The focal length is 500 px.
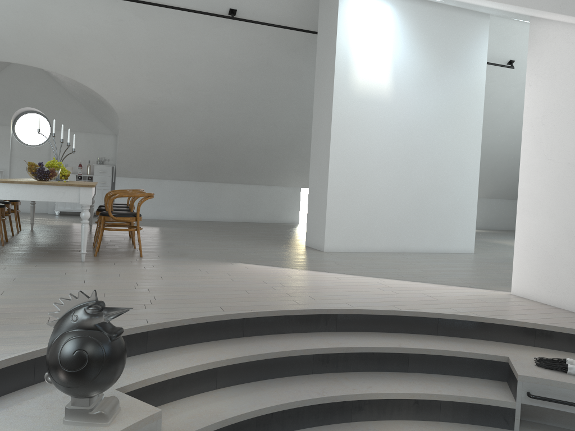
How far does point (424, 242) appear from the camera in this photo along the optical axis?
25.2ft

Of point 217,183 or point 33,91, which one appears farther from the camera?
point 217,183

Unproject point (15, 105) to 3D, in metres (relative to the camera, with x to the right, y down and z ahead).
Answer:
(-5.70, -1.99, 10.42)

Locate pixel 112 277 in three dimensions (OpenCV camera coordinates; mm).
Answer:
(-1551, 683, 4413)

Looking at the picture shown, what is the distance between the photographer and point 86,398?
2121mm

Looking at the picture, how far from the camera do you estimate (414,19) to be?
746 centimetres

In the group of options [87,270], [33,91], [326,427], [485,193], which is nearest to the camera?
[326,427]

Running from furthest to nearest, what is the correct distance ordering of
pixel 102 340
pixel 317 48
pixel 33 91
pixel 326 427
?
pixel 33 91
pixel 317 48
pixel 326 427
pixel 102 340

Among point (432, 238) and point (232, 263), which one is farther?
point (432, 238)

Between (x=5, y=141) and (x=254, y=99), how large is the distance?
563 centimetres

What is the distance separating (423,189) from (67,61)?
6.12 m

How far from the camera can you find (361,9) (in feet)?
23.4

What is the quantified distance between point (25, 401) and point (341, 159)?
5.44 metres

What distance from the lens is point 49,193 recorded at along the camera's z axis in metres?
4.95

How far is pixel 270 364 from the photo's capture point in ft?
10.4

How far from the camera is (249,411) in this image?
2.71m

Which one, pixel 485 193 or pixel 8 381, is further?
pixel 485 193

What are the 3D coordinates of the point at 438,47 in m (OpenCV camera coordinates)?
(2.32, -2.35, 7.63)

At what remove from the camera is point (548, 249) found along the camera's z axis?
433cm

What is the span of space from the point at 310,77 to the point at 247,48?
141 centimetres

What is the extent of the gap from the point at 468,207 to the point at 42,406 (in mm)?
7014

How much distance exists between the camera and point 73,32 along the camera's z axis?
7767 millimetres

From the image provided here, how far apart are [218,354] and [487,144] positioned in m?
10.8
